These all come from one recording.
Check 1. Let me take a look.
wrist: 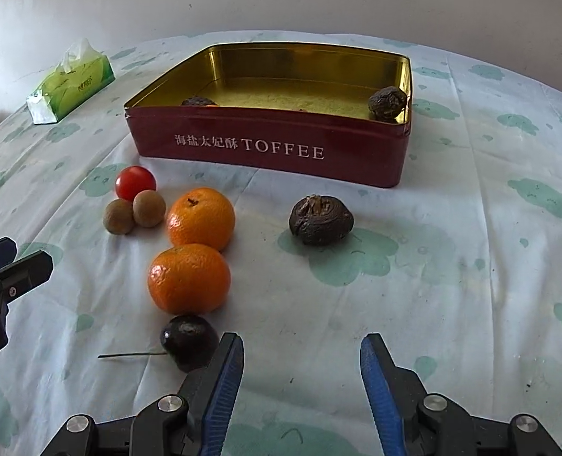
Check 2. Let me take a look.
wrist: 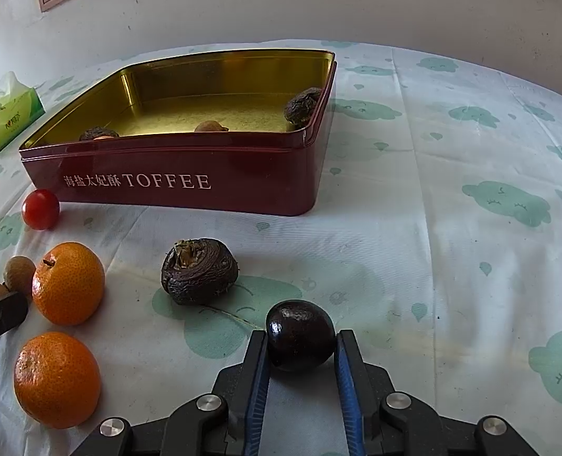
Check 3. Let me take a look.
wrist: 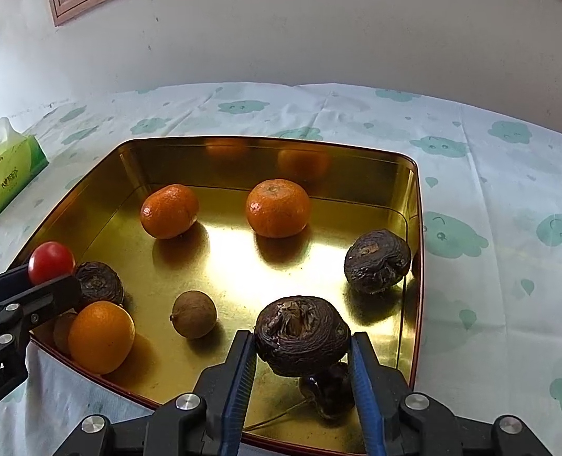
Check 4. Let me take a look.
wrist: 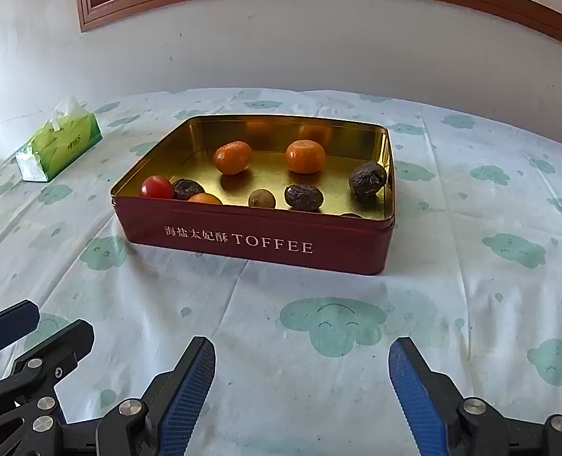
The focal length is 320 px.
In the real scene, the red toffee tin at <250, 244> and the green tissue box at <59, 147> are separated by 38.5 centimeters, point to point.
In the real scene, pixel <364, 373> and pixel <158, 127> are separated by 48.9 centimeters, point to point.
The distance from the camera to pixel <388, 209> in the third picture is 22.7 centimeters.
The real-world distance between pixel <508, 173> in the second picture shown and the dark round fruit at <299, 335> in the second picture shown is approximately 21.5 centimeters.
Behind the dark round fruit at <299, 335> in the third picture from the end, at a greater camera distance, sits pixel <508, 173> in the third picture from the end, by 9.9 centimeters.
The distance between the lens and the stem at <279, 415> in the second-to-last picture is 13.4 centimeters.
